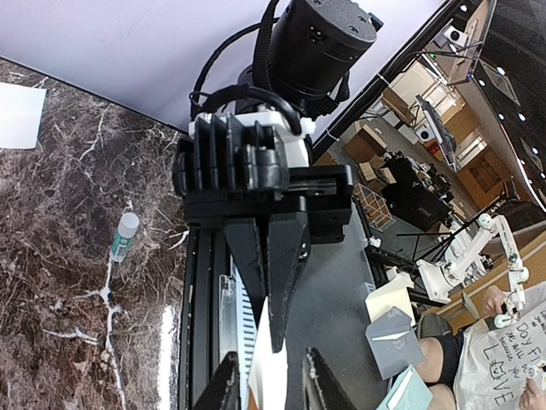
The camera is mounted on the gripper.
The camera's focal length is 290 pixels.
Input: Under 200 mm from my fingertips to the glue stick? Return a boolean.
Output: false
